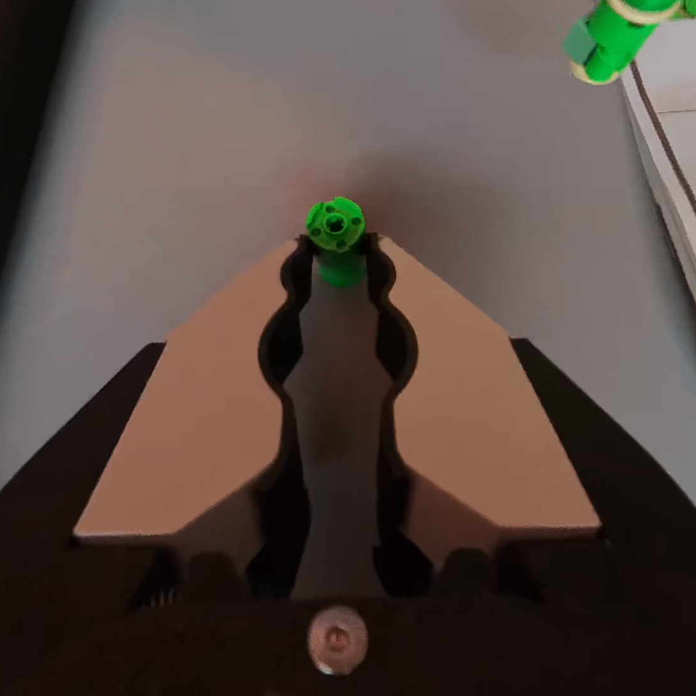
(1) Less than 1 inch from the camera: is that where the spot at pixel (158, 516) is?
Solution: Nope.
(2) the depth at the spot at pixel (390, 66)? I need it in inches.
Solution: Roughly 6.9 inches.
(3) Depth of the spot at pixel (265, 501) from the viewer? I need it in inches.
Solution: Roughly 2.9 inches.
(4) What depth would a depth sensor at the camera report for the spot at pixel (18, 107)? I need it in inches.
Solution: Roughly 6.6 inches.
